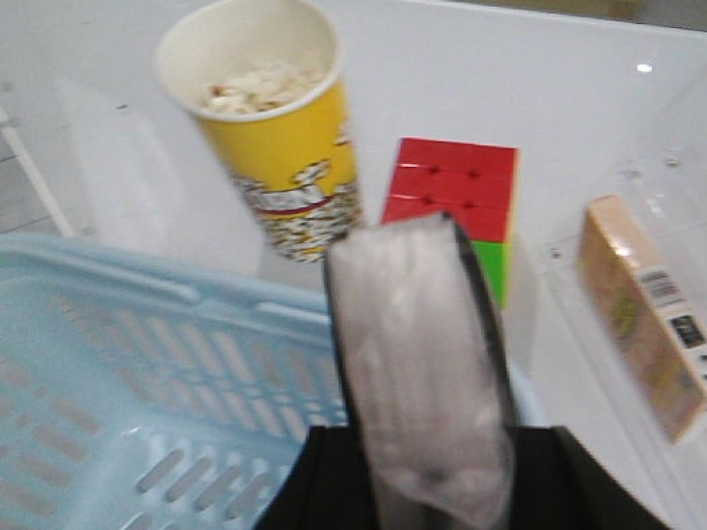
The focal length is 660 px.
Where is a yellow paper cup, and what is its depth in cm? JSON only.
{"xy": [288, 156], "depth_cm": 42.7}
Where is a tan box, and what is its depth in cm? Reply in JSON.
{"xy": [679, 367], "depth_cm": 39.9}
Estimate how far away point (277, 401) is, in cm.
39.2
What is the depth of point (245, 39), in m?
0.456
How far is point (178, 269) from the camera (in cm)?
32.1
